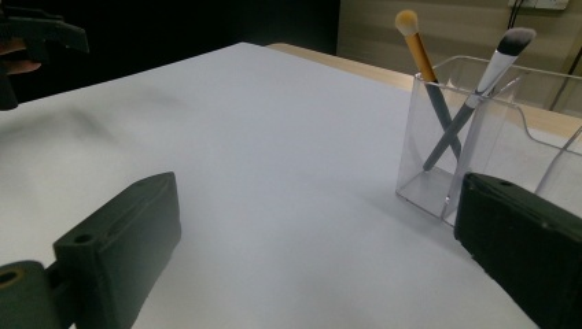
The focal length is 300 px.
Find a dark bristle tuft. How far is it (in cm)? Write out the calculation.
Position in the image: (518, 37)
Edge pixels: (505, 34), (526, 46)
Size in pixels = √((526 - 505)² + (46 - 34)²) = 24 px
Physical size ≈ 1.0 cm
Distance from the camera = focal length · physical size / size in pixels = 300 · 1.0 / 24 = 12.5 cm
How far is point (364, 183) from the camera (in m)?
0.262
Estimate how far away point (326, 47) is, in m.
1.370
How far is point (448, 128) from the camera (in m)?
0.186
